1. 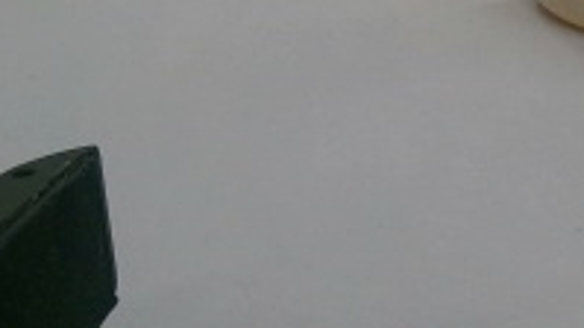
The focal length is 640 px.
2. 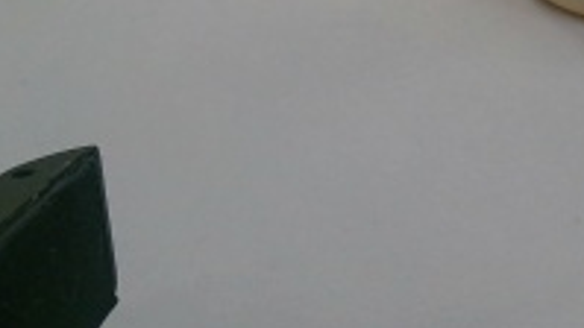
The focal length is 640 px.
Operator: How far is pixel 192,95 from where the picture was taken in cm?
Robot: 28.1 cm.
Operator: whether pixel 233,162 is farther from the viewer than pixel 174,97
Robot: No.
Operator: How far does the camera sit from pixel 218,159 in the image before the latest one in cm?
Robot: 24.3 cm.
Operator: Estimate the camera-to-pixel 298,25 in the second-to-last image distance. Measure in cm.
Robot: 34.2 cm.
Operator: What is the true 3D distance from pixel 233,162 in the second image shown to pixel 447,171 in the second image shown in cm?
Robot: 7.9 cm.
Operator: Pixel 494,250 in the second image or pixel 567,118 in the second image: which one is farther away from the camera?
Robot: Pixel 567,118 in the second image.
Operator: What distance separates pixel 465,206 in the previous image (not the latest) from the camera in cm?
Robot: 21.5 cm.
